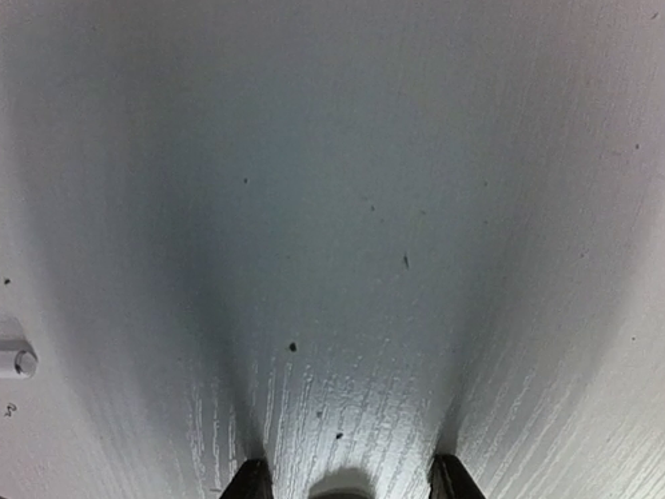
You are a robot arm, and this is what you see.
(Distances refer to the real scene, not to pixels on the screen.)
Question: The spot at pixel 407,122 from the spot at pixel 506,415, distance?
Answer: 6.1 cm

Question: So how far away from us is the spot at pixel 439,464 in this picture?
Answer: 8.6 cm

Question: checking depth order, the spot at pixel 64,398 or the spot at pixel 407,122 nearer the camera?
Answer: The spot at pixel 407,122

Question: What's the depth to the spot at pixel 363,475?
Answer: 9.4 cm

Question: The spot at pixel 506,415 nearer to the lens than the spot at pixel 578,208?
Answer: No

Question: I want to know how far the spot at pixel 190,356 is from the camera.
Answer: 8.0 cm

